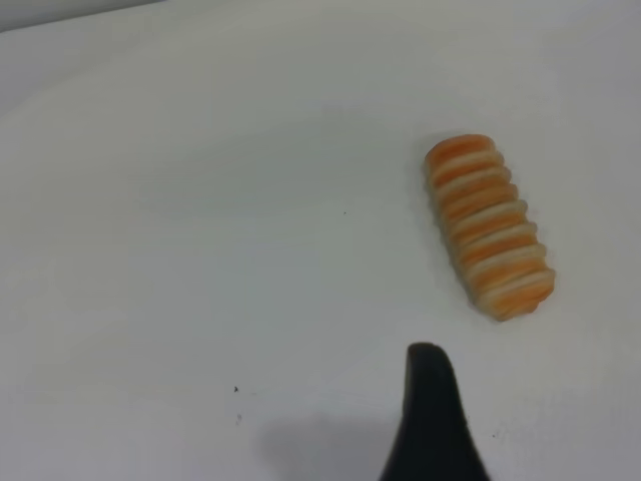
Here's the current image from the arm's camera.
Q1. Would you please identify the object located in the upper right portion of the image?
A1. It appears to be a ridged, golden-brown piece of bread.

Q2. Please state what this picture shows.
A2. The picture shows a ridged, golden-brown item resembling a piece of bread on a plain white surface, with a dark, blurred object protruding from the bottom edge.

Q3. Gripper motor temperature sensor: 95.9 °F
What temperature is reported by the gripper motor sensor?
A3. 95.9 °F

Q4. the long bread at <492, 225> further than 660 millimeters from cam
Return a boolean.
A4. False

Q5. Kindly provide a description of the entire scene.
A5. A pale, largely empty surface fills most of the view, marked by a few small dark specks and soft shadows. A ridged, orange-brown item resembling bread rests on the right side. A dark, out-of-focus shape, probably part of the gripper, extends upward from the bottom edge.

